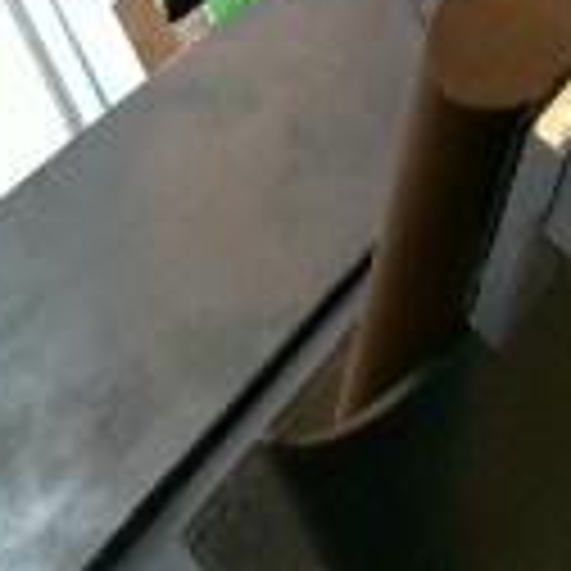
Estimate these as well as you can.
range offset the spot at (56, 92) behind the spot at (237, 183) - 10.0 centimeters
depth reading for the spot at (423, 514) - 15.6 centimeters
nearer the camera, the spot at (287, 482) or the spot at (550, 74) - the spot at (550, 74)
depth at the spot at (373, 179) - 46.3 centimeters
